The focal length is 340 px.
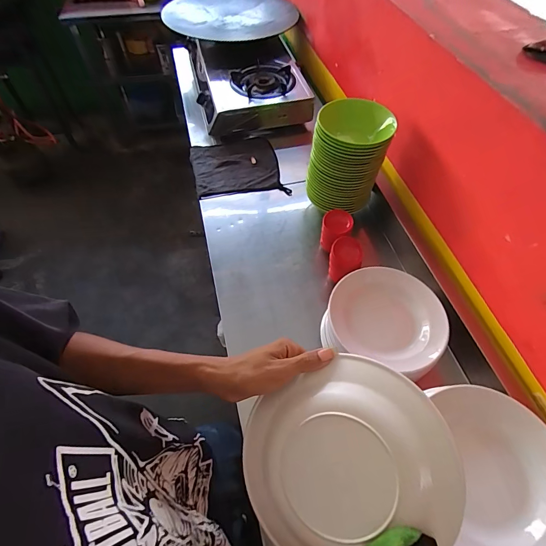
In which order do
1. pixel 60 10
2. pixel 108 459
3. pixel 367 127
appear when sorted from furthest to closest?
pixel 60 10
pixel 367 127
pixel 108 459

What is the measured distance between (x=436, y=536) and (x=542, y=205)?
1.653ft

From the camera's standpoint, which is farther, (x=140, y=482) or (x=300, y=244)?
(x=300, y=244)

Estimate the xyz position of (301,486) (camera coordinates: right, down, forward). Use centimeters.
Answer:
(2.8, 21.0, 33.5)

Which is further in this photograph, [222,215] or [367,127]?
[222,215]

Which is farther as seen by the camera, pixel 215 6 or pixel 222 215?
pixel 215 6

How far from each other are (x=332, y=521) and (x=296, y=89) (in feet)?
4.080

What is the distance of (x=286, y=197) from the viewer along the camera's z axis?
103.1 cm

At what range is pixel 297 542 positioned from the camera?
0.339 m

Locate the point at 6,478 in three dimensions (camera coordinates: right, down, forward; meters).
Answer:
(-0.156, 0.120, 0.199)

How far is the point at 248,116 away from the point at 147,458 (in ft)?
3.485

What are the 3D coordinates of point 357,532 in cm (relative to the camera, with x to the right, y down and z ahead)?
(7.7, 23.7, 31.0)

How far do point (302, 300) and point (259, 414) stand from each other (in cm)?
43.0

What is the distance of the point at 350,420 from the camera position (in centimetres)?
33.2

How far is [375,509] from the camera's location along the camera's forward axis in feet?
1.009

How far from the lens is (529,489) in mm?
439

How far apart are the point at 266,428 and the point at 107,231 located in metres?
2.212

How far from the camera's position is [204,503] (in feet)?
1.504

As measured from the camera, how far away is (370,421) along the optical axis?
32.5cm

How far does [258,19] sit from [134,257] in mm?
1407

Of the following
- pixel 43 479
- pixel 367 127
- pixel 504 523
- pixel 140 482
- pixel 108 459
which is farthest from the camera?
pixel 367 127

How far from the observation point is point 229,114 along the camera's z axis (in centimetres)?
111.0

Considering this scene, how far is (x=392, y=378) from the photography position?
348mm
